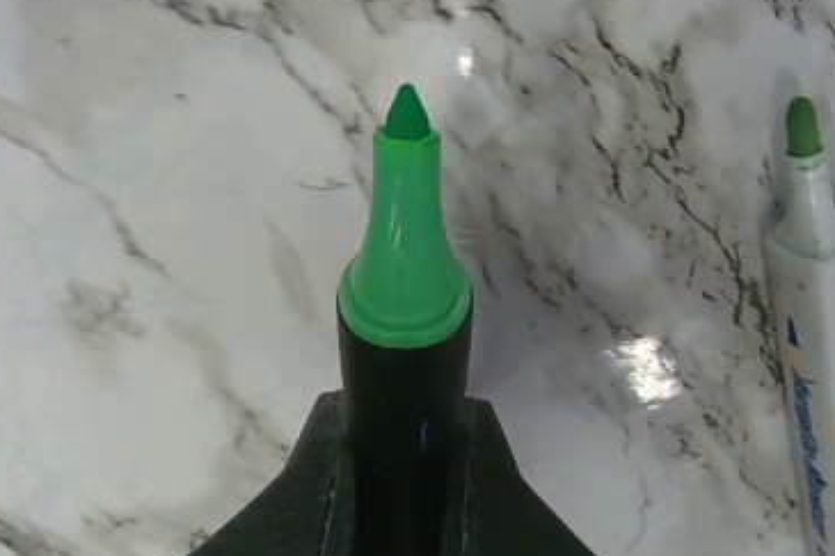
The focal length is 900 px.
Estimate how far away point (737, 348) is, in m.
0.14
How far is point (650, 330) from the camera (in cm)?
14.3
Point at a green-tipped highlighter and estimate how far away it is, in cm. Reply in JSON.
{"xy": [403, 289], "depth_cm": 10.5}
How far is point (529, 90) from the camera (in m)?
0.13
